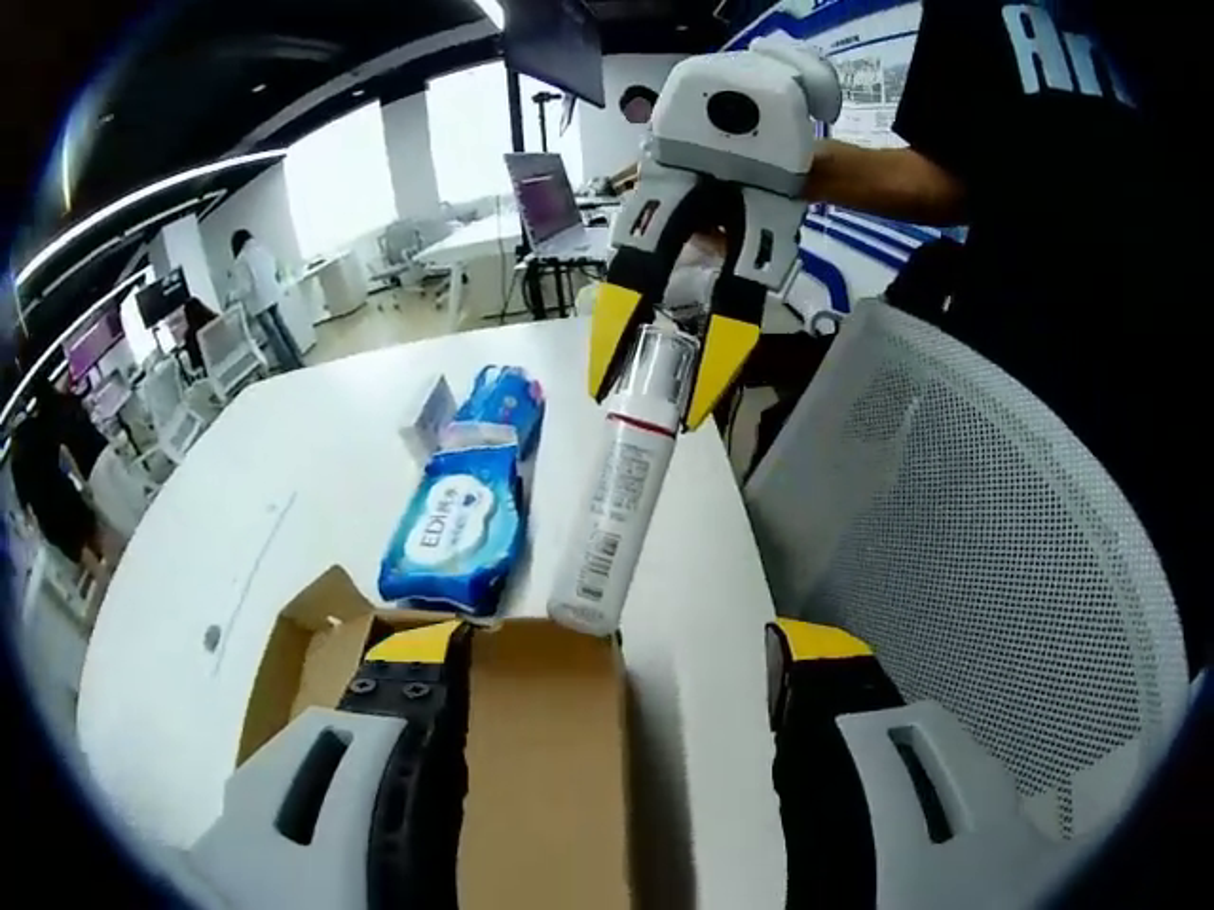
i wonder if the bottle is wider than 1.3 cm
Yes.
